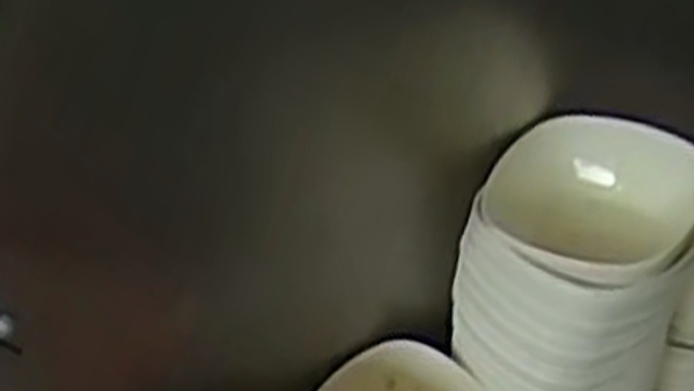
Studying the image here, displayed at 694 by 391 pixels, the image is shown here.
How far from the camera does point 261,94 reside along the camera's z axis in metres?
0.995

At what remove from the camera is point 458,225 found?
2.786 feet

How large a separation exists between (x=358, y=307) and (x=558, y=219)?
0.536ft

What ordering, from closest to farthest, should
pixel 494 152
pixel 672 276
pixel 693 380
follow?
pixel 672 276 → pixel 494 152 → pixel 693 380

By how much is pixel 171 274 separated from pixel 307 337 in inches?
4.75

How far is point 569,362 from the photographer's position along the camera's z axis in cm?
76.6

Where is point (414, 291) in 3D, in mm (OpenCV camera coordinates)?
(48, 68, 876)

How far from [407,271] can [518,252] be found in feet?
0.471

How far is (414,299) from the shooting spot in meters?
0.881

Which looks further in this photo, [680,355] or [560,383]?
[680,355]

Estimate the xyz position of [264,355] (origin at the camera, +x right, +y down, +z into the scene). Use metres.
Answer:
(-0.058, 0.113, 0.876)

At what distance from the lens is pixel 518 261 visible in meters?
0.745

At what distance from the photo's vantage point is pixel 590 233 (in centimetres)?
83.2

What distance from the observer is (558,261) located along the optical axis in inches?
28.66

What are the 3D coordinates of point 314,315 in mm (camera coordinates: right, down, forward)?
(-23, 85, 880)

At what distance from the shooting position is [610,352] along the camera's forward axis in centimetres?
76.4

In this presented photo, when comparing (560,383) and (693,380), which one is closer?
(560,383)

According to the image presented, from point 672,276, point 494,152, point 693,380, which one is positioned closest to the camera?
point 672,276

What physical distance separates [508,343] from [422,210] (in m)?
0.116

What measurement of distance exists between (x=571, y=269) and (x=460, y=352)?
0.140 m

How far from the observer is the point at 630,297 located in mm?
733

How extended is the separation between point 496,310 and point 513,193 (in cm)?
7.7

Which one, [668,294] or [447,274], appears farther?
[447,274]
